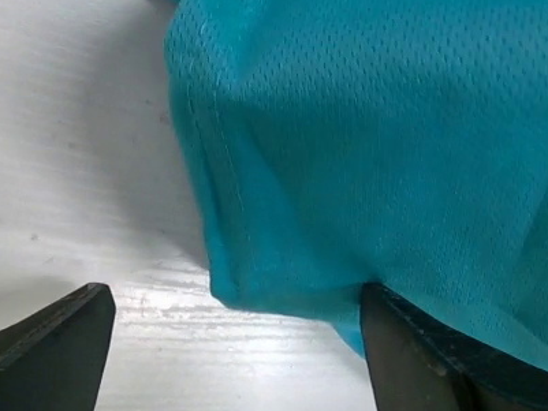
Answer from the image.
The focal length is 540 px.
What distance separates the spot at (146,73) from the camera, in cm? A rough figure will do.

The spot at (146,73) sits 15 cm from the camera.

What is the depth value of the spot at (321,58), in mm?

The spot at (321,58) sits 102 mm from the camera.

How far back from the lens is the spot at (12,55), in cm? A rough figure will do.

The distance from the camera to the spot at (12,55) is 14 cm.

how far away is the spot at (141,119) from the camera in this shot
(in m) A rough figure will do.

The z-distance from the camera to the spot at (141,119) is 0.15 m.

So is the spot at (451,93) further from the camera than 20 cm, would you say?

no

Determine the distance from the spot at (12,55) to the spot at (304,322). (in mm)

The distance separating the spot at (12,55) and the spot at (304,322) is roughly 128 mm.

